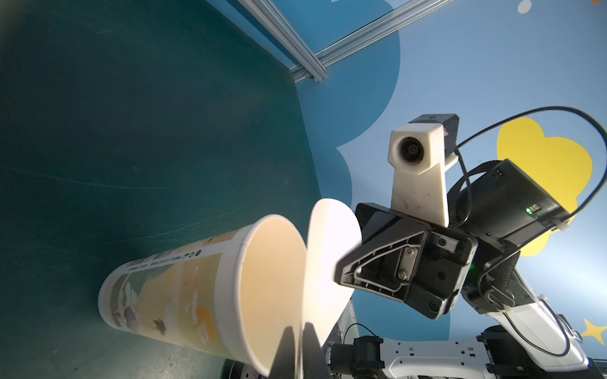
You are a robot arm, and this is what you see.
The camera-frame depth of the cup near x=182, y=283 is 4.8 inches.
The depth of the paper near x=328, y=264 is 5.6 inches.
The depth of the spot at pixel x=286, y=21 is 18.0 inches.
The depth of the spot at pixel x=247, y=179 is 14.8 inches.
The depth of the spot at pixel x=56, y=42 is 7.4 inches.
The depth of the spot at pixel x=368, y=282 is 6.3 inches.
